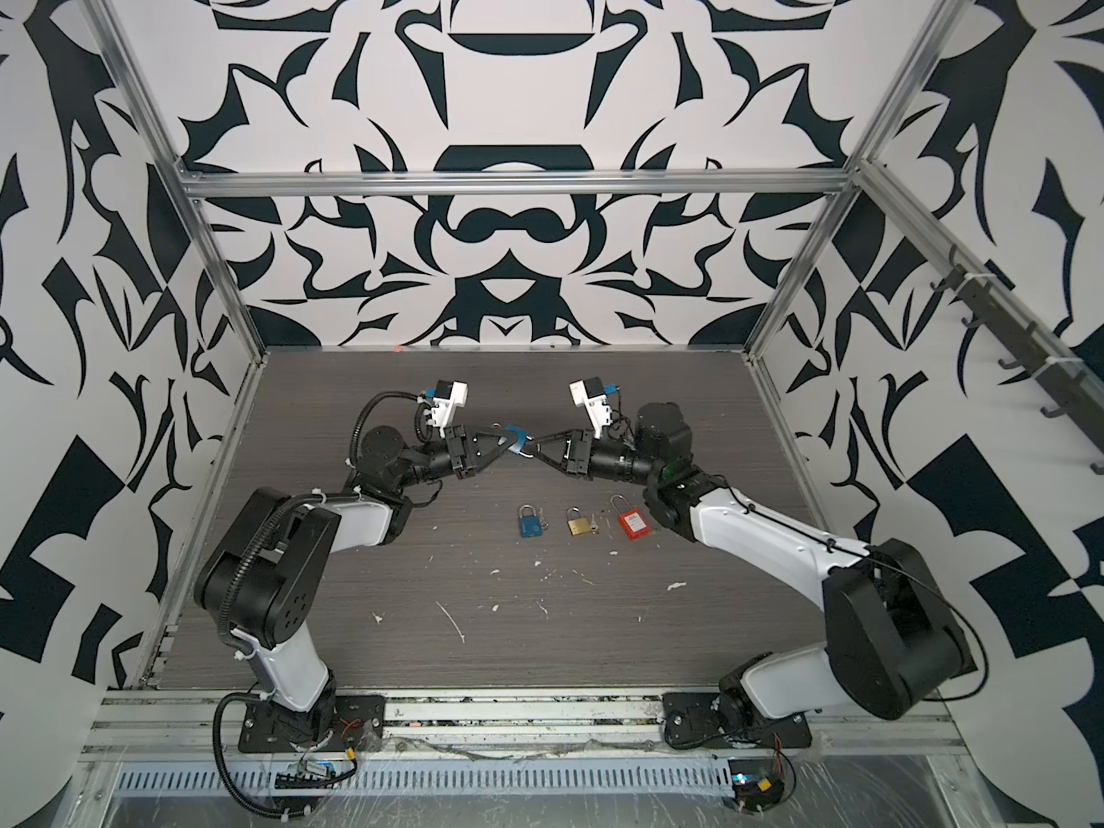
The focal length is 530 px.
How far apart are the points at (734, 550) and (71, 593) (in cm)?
85.8
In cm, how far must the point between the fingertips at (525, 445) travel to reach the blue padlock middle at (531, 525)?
23.3
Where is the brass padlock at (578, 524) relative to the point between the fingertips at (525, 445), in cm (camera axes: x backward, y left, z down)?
-18.3, -11.1, 15.9
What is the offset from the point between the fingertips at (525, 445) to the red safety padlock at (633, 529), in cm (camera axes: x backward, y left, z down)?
-15.4, -20.5, 16.1
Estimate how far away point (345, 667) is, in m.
0.819
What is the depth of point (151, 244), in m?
0.893
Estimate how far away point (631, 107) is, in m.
0.877
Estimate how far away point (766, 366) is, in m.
1.281
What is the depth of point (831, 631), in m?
0.470
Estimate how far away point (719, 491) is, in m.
0.635
